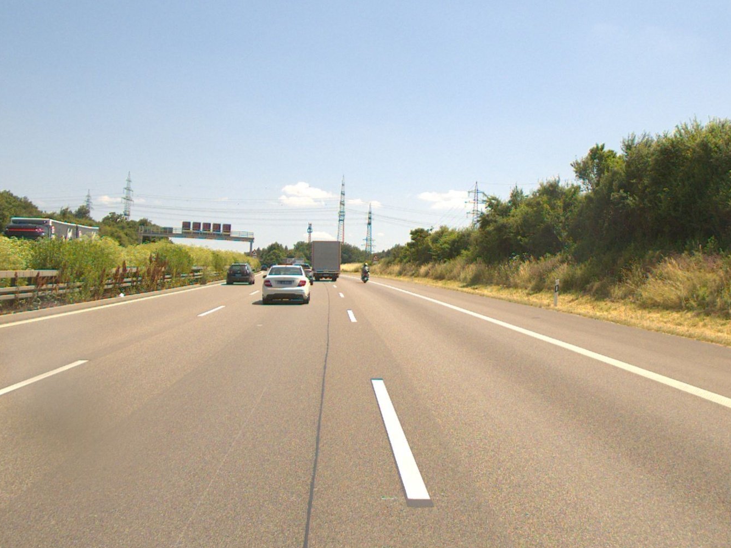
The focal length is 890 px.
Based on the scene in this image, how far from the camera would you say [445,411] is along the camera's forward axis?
9.40 meters

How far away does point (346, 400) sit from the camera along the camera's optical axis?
395 inches

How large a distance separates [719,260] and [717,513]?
26302 mm

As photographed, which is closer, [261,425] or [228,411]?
[261,425]

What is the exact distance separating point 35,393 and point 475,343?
9.52m

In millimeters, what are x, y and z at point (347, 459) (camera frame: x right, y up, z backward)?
(-141, -1409, -7102)

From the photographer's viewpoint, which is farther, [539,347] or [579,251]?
[579,251]

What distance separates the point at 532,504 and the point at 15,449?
423 cm

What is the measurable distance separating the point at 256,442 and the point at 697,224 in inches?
1266

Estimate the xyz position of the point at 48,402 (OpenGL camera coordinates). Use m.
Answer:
(-3.50, -1.35, -9.88)

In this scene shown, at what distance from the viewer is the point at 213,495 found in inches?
235

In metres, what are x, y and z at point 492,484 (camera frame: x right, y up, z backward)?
(0.90, -1.42, -6.30)

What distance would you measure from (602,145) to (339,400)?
144 feet

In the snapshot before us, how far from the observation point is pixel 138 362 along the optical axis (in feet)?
45.4

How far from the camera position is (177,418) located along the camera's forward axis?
8789mm

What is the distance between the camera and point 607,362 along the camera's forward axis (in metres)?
14.7

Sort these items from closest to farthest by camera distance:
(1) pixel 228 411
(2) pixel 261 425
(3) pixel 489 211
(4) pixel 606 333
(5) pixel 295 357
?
(2) pixel 261 425 < (1) pixel 228 411 < (5) pixel 295 357 < (4) pixel 606 333 < (3) pixel 489 211

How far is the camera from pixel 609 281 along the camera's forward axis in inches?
1497

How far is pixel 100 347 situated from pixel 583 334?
10.7 meters

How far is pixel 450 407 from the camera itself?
9.71 metres

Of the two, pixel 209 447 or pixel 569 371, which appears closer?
pixel 209 447

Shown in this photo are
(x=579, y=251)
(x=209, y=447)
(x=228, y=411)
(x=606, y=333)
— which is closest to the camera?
(x=209, y=447)

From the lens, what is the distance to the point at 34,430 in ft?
26.9
